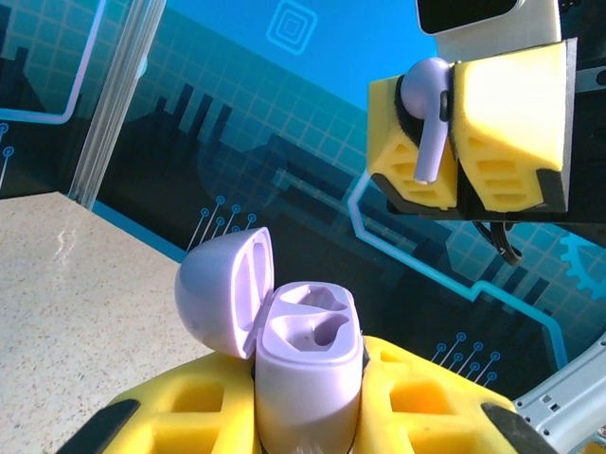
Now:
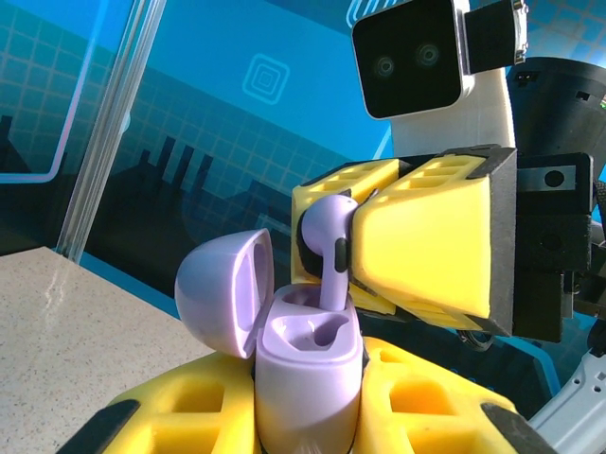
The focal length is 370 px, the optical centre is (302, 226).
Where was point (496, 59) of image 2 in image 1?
moved
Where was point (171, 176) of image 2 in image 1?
[188, 125]
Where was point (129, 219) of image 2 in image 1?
[143, 169]
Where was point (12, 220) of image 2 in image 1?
[27, 161]
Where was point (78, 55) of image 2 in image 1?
out of view
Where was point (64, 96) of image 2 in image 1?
[81, 31]
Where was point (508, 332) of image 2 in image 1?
moved
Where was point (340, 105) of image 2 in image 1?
[368, 58]
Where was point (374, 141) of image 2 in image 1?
hidden
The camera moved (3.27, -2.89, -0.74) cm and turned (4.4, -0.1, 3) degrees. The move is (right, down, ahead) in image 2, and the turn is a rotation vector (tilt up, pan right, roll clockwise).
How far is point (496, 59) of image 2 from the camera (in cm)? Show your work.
Same point in image 1: it moved, so can't triangulate
Estimated depth: about 13.6 cm
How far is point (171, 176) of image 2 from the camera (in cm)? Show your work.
Same point in image 1: (188, 125)
Lens distortion: small
Without the rotation = (188, 125) rotated by (-4.4, 0.1, -3) degrees = (186, 161)
Disparity in x = 186 - 171 = 15 px
Pixels from centre = 186 - 302 = -116 px
Depth = (focal length * move right - pixels from centre * move ahead) / disparity = (370 * 3.27 - (-116) * (-0.74)) / 15 = (1209.9 - 85.84) / 15 = 1124.06 / 15 = 74.9 cm
